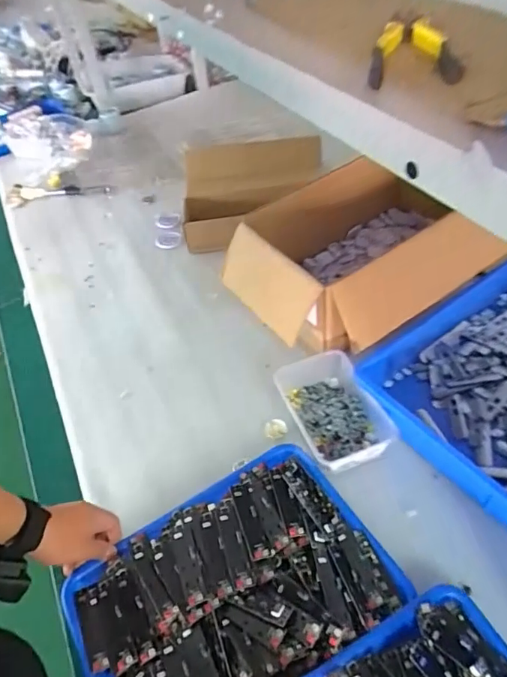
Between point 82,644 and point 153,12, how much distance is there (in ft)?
3.19

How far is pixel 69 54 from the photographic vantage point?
1.80 m

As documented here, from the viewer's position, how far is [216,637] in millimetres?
481

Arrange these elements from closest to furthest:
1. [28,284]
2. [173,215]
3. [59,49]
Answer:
[28,284]
[173,215]
[59,49]

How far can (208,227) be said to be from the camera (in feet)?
3.21

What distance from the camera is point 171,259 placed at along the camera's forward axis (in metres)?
1.02

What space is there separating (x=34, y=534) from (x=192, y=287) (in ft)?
1.84

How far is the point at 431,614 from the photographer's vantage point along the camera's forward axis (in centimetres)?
49.0

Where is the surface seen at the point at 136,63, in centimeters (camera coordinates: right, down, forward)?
(-42.0, -99.0, 174.8)

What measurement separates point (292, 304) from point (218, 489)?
273 millimetres

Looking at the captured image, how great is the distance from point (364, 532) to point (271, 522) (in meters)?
0.11

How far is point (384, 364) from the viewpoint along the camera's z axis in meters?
0.70

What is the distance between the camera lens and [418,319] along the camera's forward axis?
0.72m

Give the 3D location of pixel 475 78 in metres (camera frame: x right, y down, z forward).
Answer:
(0.202, -0.236, 0.441)

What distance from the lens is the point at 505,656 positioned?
18.65 inches

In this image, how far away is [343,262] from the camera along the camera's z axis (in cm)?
90.4

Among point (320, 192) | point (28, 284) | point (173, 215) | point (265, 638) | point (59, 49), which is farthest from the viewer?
point (59, 49)

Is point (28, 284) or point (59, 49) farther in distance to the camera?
point (59, 49)

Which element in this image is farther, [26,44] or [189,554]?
[26,44]

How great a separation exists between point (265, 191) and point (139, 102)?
2.632 ft

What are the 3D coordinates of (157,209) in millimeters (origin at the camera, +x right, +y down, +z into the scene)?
(-230, -307, 1160)

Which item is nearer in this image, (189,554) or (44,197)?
(189,554)

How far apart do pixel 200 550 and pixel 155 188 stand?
2.998ft
